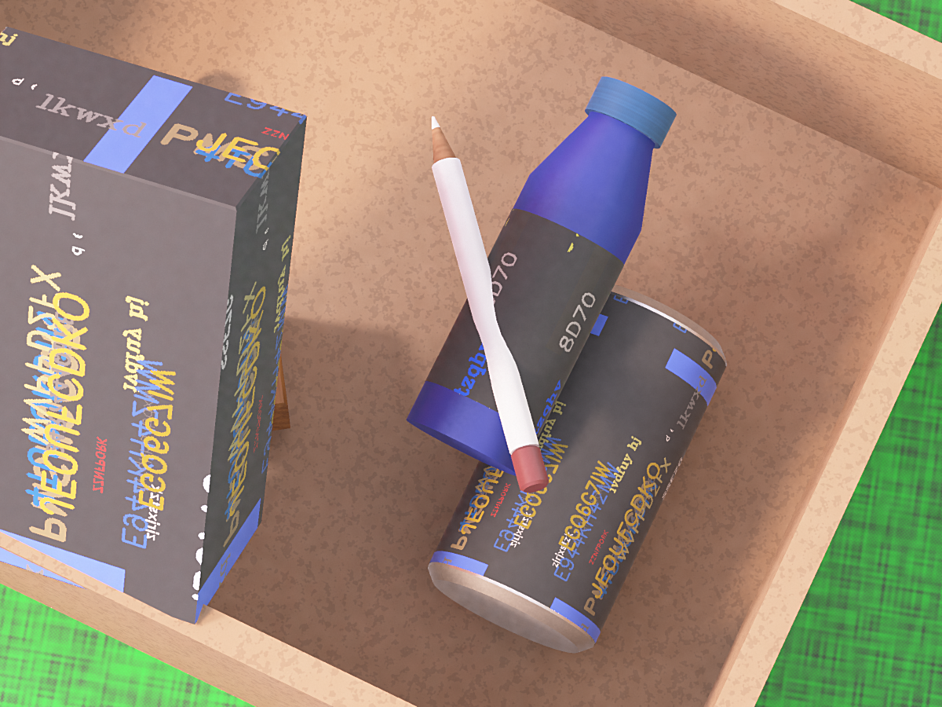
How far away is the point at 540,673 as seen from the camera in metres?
1.360

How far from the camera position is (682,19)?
135.6 centimetres

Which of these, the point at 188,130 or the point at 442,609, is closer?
the point at 188,130

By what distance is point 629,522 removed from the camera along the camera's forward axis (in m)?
1.318

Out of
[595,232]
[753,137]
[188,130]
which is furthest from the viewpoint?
[753,137]

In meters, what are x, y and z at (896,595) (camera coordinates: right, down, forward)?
(0.157, 0.090, 1.372)

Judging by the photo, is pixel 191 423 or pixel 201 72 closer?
pixel 191 423

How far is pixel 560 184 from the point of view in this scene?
4.240ft

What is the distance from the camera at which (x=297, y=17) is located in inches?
55.54

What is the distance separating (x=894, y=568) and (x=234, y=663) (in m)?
0.267

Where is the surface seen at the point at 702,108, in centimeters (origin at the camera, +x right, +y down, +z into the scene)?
(8.8, -9.3, 140.7)

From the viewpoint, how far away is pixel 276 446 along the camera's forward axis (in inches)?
54.15

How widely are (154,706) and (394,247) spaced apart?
193 mm

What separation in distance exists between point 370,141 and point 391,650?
0.193 meters

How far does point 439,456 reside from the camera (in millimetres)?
1376

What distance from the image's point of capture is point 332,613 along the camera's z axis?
1363 millimetres

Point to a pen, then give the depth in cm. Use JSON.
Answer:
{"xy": [486, 316], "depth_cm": 128.7}

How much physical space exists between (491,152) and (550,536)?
172 millimetres
